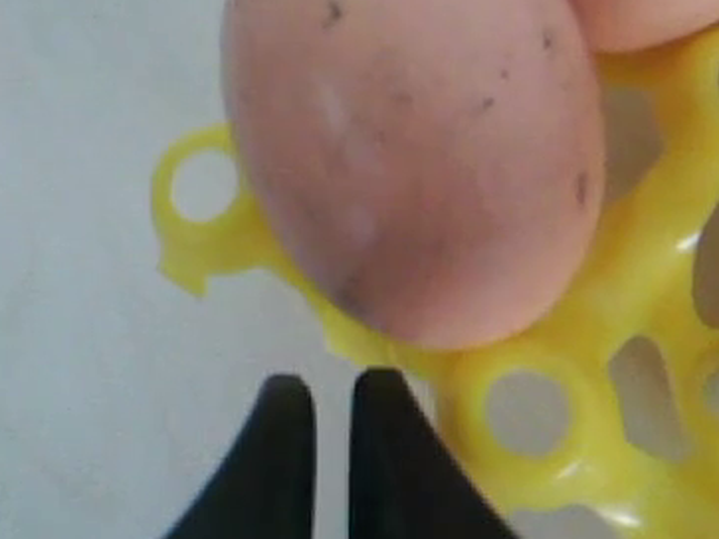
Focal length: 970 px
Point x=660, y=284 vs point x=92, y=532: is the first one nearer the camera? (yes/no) yes
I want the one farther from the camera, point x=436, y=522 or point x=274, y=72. point x=274, y=72
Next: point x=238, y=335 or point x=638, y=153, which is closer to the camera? point x=638, y=153
